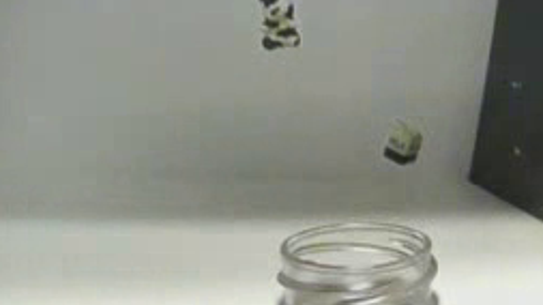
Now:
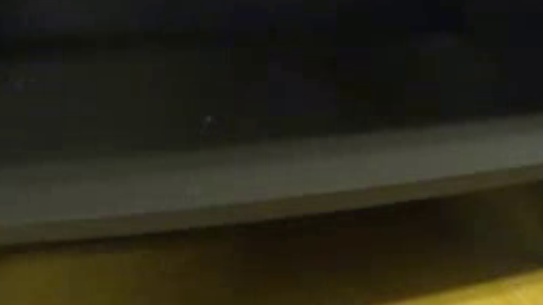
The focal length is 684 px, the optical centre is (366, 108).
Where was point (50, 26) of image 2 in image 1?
out of view
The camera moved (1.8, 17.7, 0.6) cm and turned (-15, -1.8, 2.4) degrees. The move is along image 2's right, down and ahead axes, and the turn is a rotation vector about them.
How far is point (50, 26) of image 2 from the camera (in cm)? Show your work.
In image 1: out of view, so can't triangulate
Depth by eye ≈ 51.8 cm
